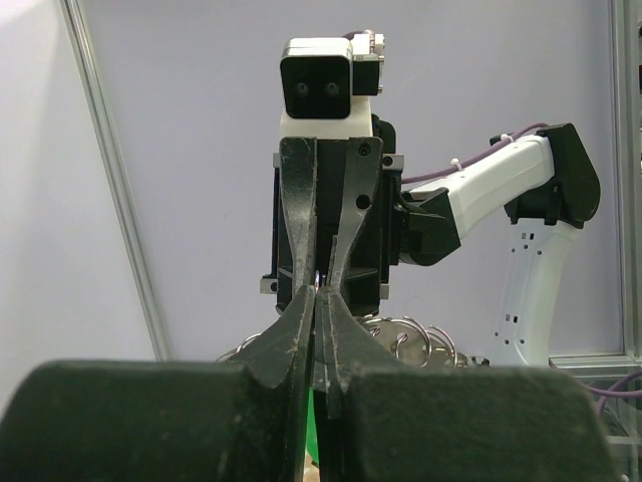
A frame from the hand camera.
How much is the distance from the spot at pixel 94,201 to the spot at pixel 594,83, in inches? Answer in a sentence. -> Going straight from the spot at pixel 94,201 to the spot at pixel 594,83 covers 39.9 inches.
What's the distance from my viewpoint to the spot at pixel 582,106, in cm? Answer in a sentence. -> The camera sees the spot at pixel 582,106 at a depth of 68.3 centimeters.
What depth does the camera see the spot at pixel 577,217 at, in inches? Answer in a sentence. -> In camera coordinates, the spot at pixel 577,217 has a depth of 17.7 inches.
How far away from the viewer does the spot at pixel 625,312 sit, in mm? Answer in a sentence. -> The range from the camera to the spot at pixel 625,312 is 713 millimeters.
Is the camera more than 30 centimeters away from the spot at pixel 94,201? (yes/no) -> yes
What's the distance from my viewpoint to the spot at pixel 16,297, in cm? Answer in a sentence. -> The spot at pixel 16,297 sits 67.1 centimeters from the camera.
